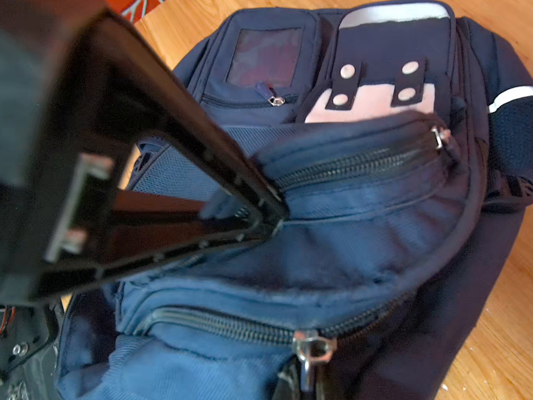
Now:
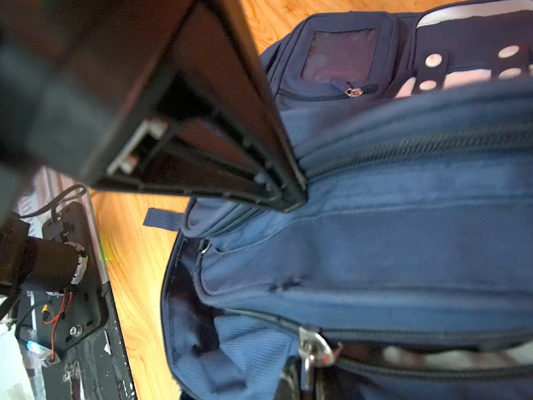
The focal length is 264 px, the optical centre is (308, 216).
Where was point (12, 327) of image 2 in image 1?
out of view
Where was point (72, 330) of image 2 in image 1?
[15, 349]
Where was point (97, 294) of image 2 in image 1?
[45, 307]
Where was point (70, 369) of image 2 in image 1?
[14, 392]
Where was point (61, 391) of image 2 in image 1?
out of view
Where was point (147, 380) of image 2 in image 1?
hidden
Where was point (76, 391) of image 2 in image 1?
out of view
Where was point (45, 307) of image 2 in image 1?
out of view
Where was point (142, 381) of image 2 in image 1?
hidden
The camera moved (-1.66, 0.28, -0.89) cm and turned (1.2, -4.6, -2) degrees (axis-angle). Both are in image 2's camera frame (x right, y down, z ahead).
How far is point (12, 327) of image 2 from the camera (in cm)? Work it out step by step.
Match in image 1: out of view, so can't triangulate
Depth by eye ~ 37.9 cm
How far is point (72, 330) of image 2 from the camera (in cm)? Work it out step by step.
Match in image 1: (15, 349)
Lens distortion: small, but non-square pixels can throw off triangulation
Depth by eye ~ 34.4 cm
